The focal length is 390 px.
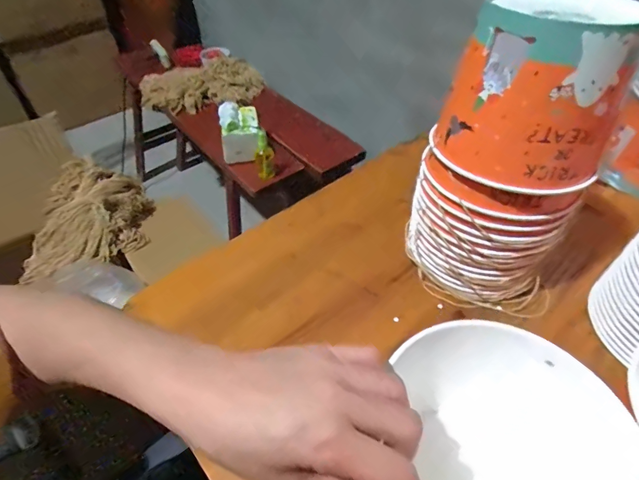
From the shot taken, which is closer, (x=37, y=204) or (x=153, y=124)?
(x=37, y=204)

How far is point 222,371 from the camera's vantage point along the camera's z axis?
9.18 inches

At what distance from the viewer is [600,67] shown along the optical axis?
295 millimetres

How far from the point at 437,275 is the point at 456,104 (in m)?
0.20

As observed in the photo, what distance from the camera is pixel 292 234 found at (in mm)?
536

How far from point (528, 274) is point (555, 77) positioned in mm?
228

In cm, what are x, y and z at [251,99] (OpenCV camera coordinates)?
(-22.6, -46.6, 128.4)

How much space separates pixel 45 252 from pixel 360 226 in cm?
67.9

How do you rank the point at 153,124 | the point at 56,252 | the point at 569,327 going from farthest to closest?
the point at 153,124 > the point at 56,252 > the point at 569,327

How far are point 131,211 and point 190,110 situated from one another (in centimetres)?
43.1

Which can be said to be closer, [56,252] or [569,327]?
[569,327]

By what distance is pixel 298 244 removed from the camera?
527mm

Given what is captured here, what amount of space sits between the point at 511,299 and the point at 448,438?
190 mm

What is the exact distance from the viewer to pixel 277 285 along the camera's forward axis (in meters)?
0.50

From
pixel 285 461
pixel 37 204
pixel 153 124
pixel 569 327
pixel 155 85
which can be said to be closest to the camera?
pixel 285 461

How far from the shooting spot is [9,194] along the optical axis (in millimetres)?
879

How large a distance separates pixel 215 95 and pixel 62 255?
0.70 m

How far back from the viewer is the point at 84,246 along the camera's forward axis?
814 millimetres

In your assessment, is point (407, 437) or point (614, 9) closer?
point (407, 437)

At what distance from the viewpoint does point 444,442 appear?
0.36m

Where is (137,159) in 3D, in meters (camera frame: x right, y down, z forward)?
(-0.824, -0.364, 1.754)

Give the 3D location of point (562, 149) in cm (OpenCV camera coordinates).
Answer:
(20.8, -7.8, 33.4)

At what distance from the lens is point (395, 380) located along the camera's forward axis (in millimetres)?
230
